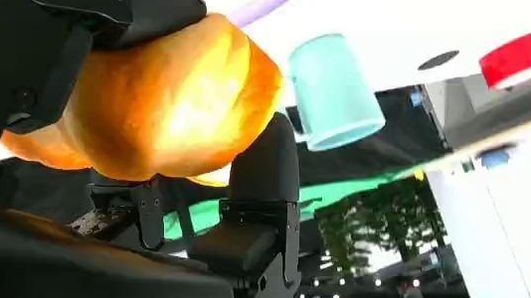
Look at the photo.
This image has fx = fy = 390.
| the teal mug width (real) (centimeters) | 6.8 |
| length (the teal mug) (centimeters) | 11.0 |
